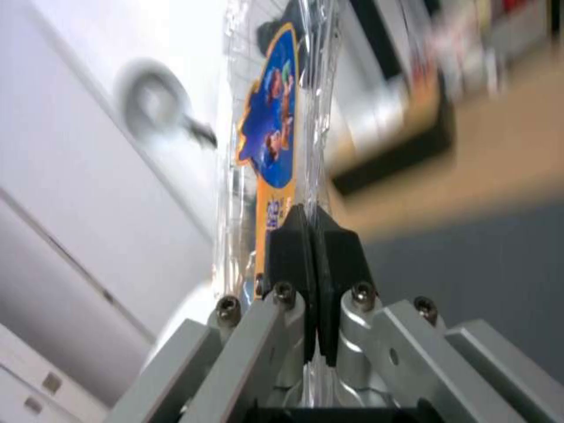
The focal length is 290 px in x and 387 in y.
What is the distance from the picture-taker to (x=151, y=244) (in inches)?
53.90

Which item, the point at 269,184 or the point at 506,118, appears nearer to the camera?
the point at 269,184

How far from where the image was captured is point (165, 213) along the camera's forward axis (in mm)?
1307

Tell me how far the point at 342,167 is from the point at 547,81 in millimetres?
305

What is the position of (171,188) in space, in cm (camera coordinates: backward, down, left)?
(-126.9, -8.8, 49.8)

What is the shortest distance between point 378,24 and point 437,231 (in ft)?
1.643

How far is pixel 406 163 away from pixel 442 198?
0.320 feet

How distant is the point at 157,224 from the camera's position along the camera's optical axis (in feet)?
4.388

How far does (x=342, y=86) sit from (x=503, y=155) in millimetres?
425

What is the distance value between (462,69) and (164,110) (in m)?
0.549

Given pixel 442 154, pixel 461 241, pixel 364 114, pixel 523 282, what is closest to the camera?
pixel 523 282

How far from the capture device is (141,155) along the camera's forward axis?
1.227 m

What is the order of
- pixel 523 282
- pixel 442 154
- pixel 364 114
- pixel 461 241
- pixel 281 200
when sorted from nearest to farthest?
pixel 281 200 < pixel 523 282 < pixel 461 241 < pixel 442 154 < pixel 364 114

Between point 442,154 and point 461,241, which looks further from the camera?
point 442,154

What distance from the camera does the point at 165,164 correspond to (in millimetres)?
1184

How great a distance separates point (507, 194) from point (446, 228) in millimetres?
65

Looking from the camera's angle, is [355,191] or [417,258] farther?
[355,191]

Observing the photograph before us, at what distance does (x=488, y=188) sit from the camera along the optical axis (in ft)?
1.094

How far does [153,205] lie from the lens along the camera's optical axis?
129.9 centimetres

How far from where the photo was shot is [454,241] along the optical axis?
1.078ft

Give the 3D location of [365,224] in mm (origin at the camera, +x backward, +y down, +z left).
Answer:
(-463, 12, -134)

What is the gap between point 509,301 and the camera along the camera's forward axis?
256mm

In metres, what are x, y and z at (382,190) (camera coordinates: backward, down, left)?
(-0.475, -0.030, -0.167)
